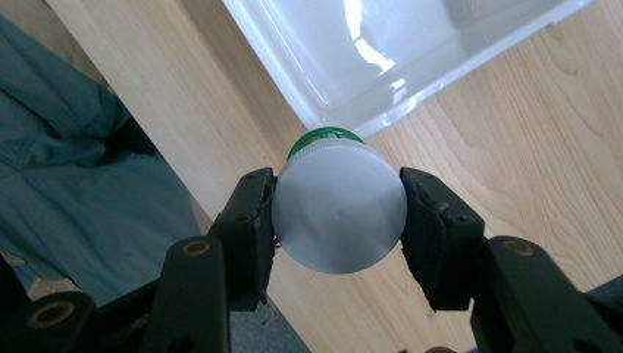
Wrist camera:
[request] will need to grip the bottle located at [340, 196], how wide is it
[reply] Probably around 3.8 cm.
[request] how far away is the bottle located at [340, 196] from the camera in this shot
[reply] It's about 9.0 cm away.
